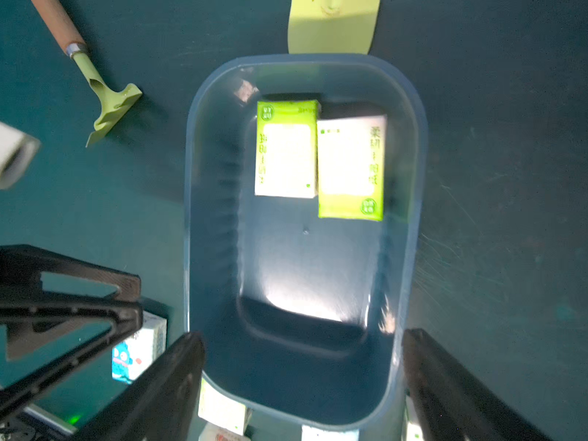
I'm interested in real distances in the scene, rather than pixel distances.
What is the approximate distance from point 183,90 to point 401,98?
213mm

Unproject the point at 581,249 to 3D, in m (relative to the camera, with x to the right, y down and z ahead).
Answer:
(0.217, 0.021, 0.183)

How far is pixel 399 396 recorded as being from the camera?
0.236 meters

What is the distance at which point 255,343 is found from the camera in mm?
241

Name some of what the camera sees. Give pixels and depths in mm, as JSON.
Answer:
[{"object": "wooden handle", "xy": [60, 24], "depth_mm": 249}]

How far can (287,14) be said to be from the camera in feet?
0.697

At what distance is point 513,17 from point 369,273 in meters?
0.212

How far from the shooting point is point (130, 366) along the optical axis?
0.287 metres

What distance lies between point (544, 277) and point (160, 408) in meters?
0.263

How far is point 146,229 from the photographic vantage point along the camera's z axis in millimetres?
287

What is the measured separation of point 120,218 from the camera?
0.967 feet

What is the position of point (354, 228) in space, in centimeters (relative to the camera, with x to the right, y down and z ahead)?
(5.5, 0.6, 22.3)

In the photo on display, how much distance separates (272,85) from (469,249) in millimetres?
204

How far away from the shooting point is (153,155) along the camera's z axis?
27.0cm

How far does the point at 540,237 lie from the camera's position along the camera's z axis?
0.619 feet

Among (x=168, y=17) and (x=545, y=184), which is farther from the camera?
(x=168, y=17)

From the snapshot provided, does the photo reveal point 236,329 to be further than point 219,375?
Yes

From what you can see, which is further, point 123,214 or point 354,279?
point 123,214
